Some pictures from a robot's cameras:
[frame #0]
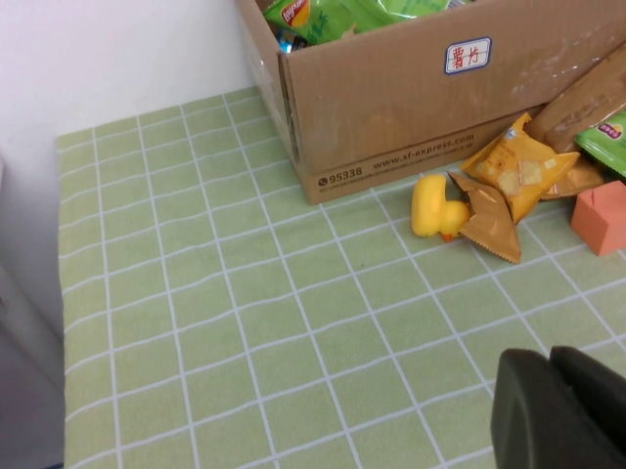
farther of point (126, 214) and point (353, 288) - Point (126, 214).
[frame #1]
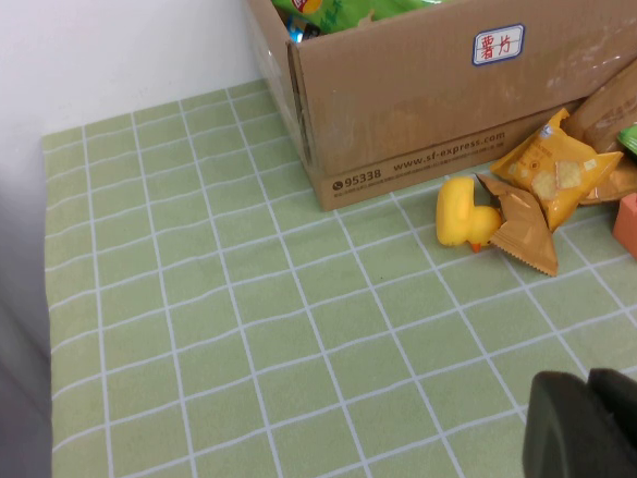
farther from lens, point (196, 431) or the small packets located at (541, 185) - The small packets located at (541, 185).
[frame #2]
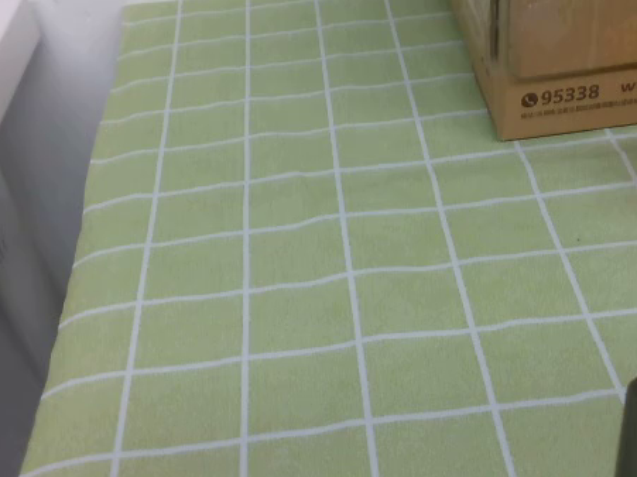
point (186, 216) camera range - 43.4 cm.
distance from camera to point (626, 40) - 41.1 cm.
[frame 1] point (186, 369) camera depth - 43.9 cm.
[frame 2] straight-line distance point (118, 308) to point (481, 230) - 17.2 cm.
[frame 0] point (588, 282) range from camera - 44.1 cm.
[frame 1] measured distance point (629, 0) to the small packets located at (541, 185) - 14.4 cm.
